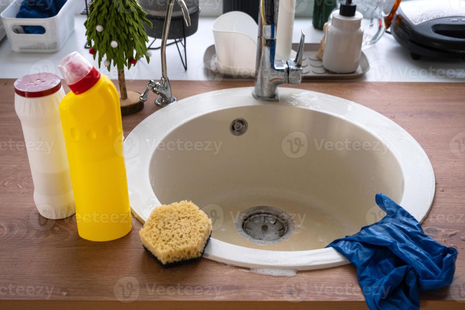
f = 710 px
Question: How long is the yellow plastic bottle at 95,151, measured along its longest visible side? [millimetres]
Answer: 247

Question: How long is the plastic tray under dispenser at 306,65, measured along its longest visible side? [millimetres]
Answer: 350

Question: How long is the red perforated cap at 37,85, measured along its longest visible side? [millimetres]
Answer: 63

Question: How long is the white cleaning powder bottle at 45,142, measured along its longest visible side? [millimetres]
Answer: 201

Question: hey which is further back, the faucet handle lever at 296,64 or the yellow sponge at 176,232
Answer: faucet handle lever

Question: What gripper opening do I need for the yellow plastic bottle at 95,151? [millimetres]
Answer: 71

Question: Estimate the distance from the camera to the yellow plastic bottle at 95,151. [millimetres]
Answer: 925

